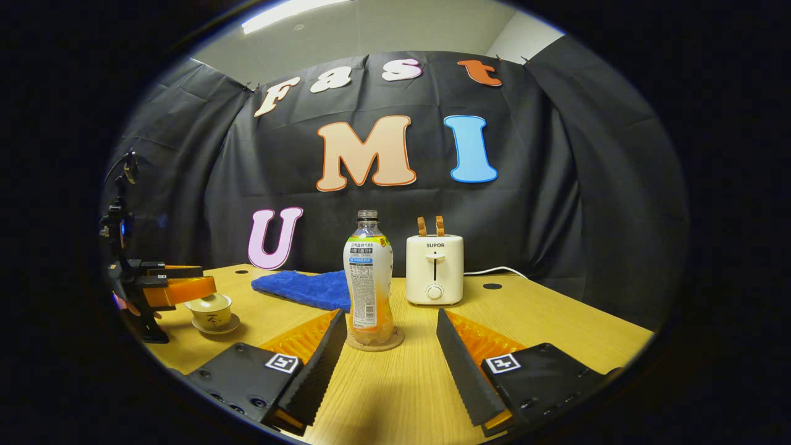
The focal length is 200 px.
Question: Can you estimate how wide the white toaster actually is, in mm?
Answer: about 123 mm

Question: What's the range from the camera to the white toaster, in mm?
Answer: about 398 mm

